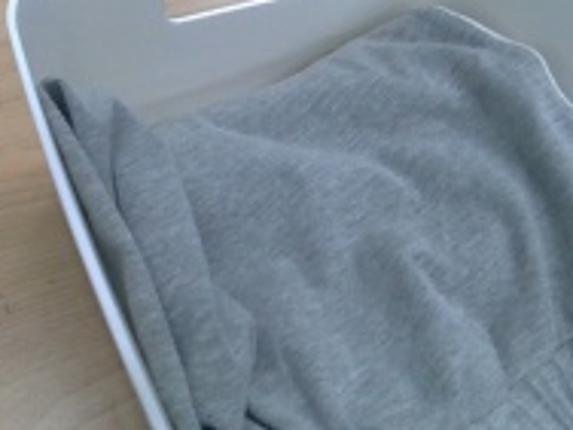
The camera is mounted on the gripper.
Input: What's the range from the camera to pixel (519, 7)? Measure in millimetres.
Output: Pixel (519, 7) sits about 271 millimetres away.
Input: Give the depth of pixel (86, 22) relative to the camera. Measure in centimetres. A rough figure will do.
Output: 23 centimetres or so.
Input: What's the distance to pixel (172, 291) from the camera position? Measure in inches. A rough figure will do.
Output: 7 inches or so.
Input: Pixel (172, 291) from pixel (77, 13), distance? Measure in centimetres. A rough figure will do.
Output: approx 11 centimetres
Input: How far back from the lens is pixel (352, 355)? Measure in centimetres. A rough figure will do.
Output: I'd estimate 21 centimetres.
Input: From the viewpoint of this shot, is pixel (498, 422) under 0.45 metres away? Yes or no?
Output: Yes
